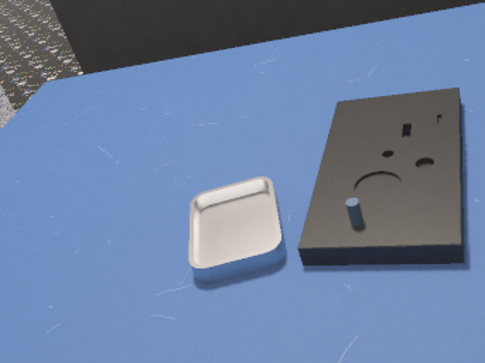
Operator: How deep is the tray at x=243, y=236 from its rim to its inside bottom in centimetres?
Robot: Approx. 1.3 cm.
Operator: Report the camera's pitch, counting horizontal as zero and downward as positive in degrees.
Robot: Approx. 34°.
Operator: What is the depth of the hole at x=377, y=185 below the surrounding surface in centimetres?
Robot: Approx. 0.3 cm.
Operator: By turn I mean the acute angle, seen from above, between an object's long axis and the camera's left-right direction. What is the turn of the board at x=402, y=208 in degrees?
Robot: Approx. 75°.
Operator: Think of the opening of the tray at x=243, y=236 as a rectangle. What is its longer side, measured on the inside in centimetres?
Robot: Approx. 9.4 cm.
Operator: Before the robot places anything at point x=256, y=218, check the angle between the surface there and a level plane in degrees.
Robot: Approx. 0°.
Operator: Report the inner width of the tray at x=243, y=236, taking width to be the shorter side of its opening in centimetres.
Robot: Approx. 6.8 cm.
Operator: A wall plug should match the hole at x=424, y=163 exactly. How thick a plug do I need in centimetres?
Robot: Approx. 1.5 cm.
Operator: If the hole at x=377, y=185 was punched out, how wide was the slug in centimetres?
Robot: Approx. 3.7 cm.
